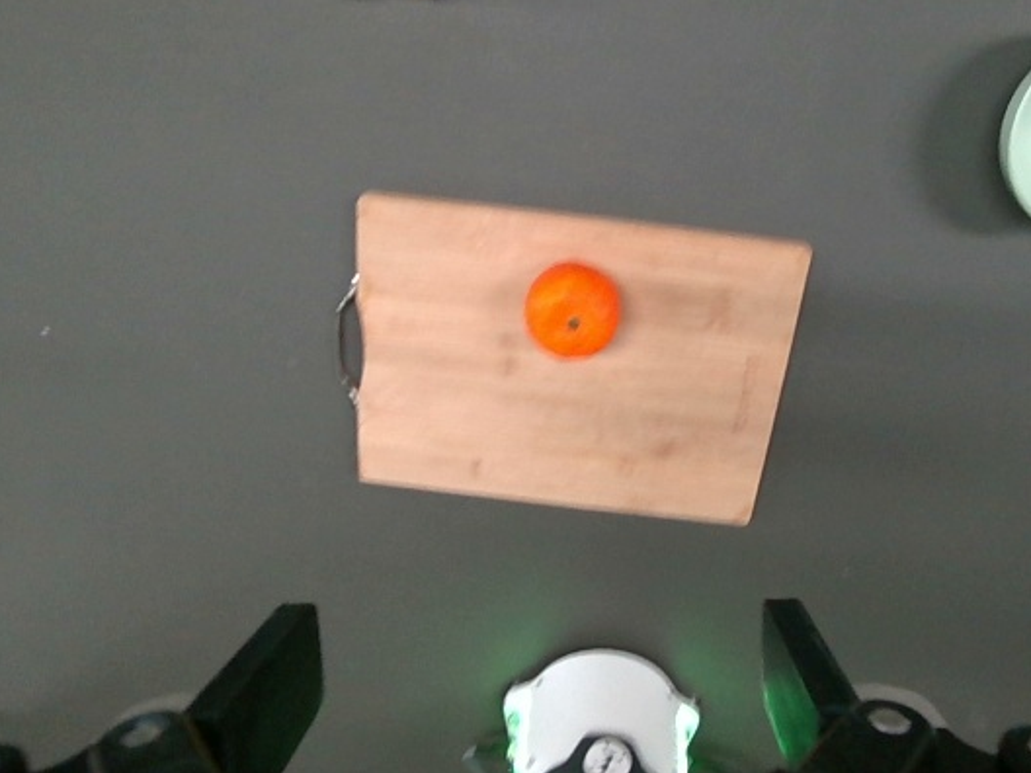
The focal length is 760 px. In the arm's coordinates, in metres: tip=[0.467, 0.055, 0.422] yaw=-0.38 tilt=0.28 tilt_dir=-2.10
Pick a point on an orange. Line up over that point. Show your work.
Orange: pixel (575, 297)
Spot straight below the gripper: (600, 245)
Error right in the picture ≈ -0.016 m
Error up in the picture ≈ -0.024 m
Picture right, in the arm's axes = (cos(yaw), sin(yaw)) = (cos(-0.38), sin(-0.38)) = (0.929, -0.371)
Picture up, in the arm's axes = (-sin(yaw), cos(yaw)) = (0.371, 0.929)
Move = error right · picture right + error up · picture up = -0.016 · (0.929, -0.371) + (-0.024) · (0.371, 0.929) = (-0.024, -0.016) m
Goal = tip + move = (0.467, 0.055) + (-0.024, -0.016) = (0.443, 0.039) m
Distance to move = √((-0.024)² + (-0.016)²) = 0.029 m
Lined up already (within 0.02 m)? 0.029 ≥ 0.02, so no
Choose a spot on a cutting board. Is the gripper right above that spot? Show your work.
Cutting board: pixel (653, 424)
Spot straight below the gripper: (600, 245)
Error right in the picture ≈ 0.039 m
Error up in the picture ≈ -0.145 m
Picture right, in the arm's axes = (cos(yaw), sin(yaw)) = (cos(-0.38), sin(-0.38)) = (0.929, -0.371)
Picture up, in the arm's axes = (-sin(yaw), cos(yaw)) = (0.371, 0.929)
Move = error right · picture right + error up · picture up = 0.039 · (0.929, -0.371) + (-0.145) · (0.371, 0.929) = (-0.018, -0.149) m
Goal = tip + move = (0.467, 0.055) + (-0.018, -0.149) = (0.449, -0.094) m
Distance to move = √((-0.018)² + (-0.149)²) = 0.150 m
Lined up (within 0.02 m)? 0.150 ≥ 0.02, so no
